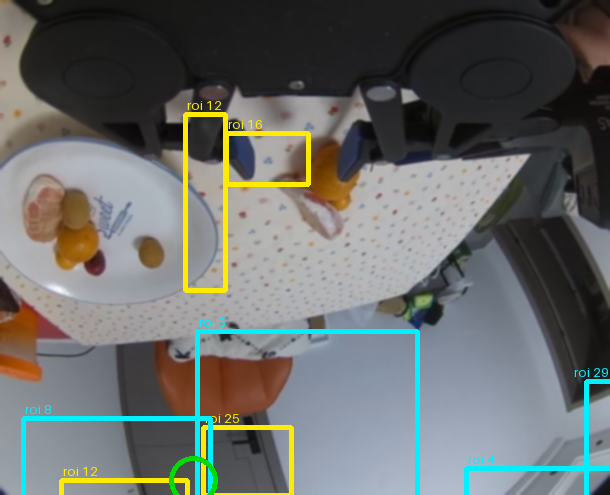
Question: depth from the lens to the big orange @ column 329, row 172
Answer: The big orange @ column 329, row 172 appears at a camera distance of 20.0 centimetres.

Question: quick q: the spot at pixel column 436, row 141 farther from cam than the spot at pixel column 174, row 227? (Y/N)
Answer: N

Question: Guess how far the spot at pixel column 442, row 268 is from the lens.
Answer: The depth of the spot at pixel column 442, row 268 is 194.4 centimetres.

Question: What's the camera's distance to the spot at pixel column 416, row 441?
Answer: Measured from the camera, the spot at pixel column 416, row 441 is 139.0 centimetres away.

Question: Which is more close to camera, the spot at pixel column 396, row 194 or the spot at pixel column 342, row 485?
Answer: Of the two, the spot at pixel column 396, row 194 and the spot at pixel column 342, row 485, the one nearest the camera is the spot at pixel column 396, row 194.

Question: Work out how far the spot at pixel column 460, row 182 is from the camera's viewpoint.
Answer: The estimated depth of the spot at pixel column 460, row 182 from the camera is 30.4 centimetres.

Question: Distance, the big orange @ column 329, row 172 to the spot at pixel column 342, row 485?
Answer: distance from the big orange @ column 329, row 172 to the spot at pixel column 342, row 485 is roughly 180.2 centimetres

